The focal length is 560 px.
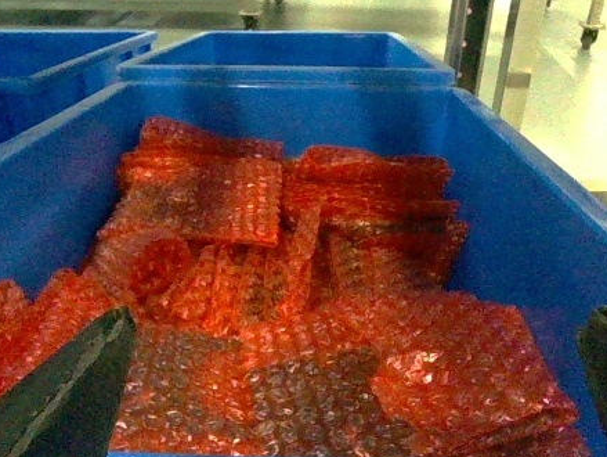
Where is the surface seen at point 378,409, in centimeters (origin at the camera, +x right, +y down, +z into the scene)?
(3.3, 8.0, 24.9)

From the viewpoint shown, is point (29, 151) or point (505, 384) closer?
point (505, 384)

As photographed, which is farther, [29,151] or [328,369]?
[29,151]

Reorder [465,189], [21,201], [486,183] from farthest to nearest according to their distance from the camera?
1. [465,189]
2. [486,183]
3. [21,201]

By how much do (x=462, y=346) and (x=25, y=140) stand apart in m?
0.30

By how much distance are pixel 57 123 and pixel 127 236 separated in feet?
0.34

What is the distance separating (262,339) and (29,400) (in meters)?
0.23

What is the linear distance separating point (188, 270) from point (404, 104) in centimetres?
30.0

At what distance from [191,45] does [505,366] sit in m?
0.70

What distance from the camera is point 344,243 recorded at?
44.7cm

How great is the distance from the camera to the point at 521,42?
0.77 meters

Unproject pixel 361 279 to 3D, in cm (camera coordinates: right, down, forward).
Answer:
(4.2, 3.6, 40.2)

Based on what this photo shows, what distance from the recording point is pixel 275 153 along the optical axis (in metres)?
0.52

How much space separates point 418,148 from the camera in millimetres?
567

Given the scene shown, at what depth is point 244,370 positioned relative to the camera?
28.2cm

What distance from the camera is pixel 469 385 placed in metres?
0.25

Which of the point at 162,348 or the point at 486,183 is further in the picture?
the point at 486,183

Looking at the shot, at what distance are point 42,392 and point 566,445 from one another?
229 millimetres

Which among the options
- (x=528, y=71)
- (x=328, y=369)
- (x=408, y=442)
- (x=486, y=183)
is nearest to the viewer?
(x=408, y=442)

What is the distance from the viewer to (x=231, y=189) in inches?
18.00

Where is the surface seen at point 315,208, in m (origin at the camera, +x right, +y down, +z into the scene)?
(0.010, -0.016, 0.428)

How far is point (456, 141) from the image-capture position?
503mm

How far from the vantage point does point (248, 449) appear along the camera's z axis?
0.768 feet
